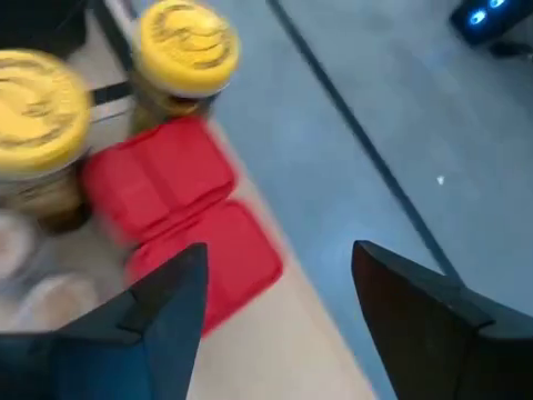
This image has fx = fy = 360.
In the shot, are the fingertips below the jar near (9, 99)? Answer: Yes.
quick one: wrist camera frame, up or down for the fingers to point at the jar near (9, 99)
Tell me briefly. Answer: Up from the camera's view.
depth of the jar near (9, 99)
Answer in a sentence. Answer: Its depth is about 131 mm.
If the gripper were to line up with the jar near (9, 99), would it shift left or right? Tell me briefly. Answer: Left, judging by the image.
